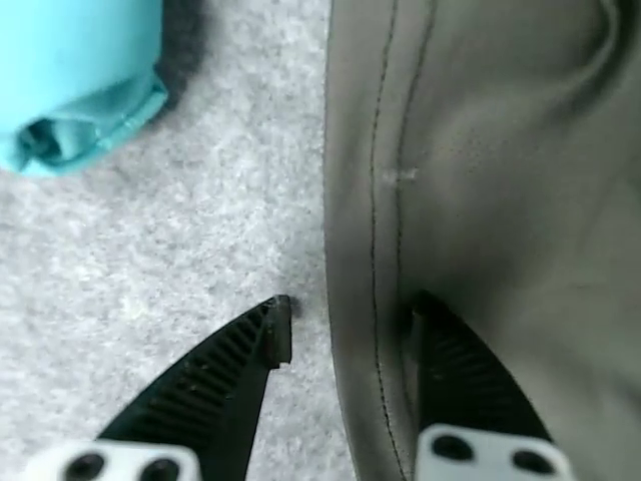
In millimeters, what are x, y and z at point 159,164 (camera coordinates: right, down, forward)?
(-38, -18, 118)

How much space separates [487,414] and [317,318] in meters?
0.056

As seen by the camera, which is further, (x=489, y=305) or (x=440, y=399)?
(x=489, y=305)

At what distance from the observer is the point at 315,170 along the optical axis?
118 mm

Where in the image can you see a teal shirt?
(71, 79)

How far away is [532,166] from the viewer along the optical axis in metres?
0.116

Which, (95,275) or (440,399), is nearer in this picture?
(440,399)

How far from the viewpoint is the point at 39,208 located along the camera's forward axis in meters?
0.123

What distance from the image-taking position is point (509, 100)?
111 millimetres

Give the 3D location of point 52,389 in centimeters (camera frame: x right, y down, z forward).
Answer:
(-8.0, 4.8, 14.4)

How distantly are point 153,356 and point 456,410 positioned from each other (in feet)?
0.300

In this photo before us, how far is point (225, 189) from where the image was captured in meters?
0.120

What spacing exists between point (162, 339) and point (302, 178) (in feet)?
0.211

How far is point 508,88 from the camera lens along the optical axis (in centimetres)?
10.9

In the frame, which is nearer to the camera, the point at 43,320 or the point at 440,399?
the point at 440,399

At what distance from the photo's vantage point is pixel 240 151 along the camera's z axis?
11.6 centimetres

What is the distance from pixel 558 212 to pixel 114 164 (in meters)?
0.116

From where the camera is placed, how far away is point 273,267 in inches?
5.03
